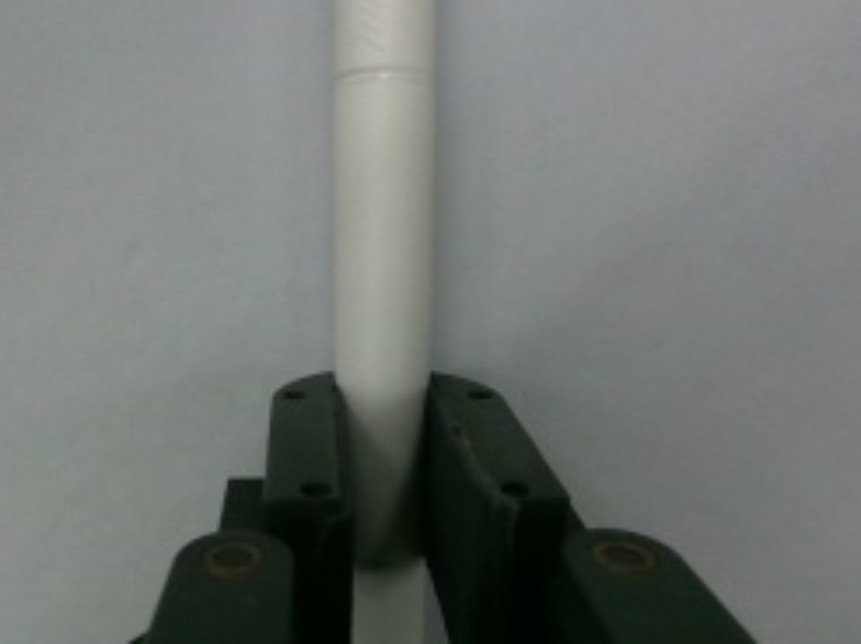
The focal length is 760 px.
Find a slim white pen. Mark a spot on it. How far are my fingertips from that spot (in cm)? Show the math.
Where the fingertips would meet: pixel (383, 435), depth ≈ 11.4 cm
Slim white pen: pixel (383, 229), depth ≈ 8.5 cm
Forward = object depth - fingertip depth = 8.5 - 11.4 = -2.9 cm
Right of the fingertips ≈ -0.2 cm
Down from the fingertips ≈ -2.5 cm
Straight-line distance = sqrt(forward^2 + right^2 + down^2) = sqrt((-2.9)^2 + (-0.2)^2 + (-2.5)^2) = 3.8 cm
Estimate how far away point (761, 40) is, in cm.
10.2
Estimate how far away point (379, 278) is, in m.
0.086
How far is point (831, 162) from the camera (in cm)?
10.3
